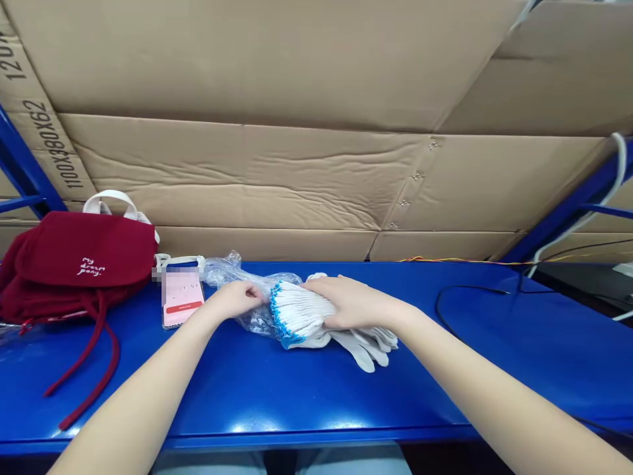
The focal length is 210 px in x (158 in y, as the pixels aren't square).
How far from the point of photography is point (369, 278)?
1.905ft

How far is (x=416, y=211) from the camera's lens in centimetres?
58.8

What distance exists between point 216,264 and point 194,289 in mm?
82

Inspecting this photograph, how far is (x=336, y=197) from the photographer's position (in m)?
0.500

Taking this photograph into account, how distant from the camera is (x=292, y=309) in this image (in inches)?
12.80

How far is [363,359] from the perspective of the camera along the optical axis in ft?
1.093

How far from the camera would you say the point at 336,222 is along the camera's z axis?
54.4cm

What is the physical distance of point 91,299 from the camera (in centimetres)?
25.7

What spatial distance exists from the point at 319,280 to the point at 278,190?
26.6 centimetres

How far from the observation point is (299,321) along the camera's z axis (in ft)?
1.018

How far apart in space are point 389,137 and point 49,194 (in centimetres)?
69.3

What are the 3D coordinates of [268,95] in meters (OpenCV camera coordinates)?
(-0.076, -0.294, 0.320)

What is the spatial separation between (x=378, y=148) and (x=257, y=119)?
23.9 centimetres

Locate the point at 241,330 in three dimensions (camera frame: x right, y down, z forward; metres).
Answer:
(-0.123, 0.206, 0.325)

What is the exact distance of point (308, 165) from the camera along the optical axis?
431mm

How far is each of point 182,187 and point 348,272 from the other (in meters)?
0.499

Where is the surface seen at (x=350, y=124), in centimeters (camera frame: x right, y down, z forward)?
(5.5, -26.5, 39.7)

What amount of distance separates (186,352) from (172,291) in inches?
7.86
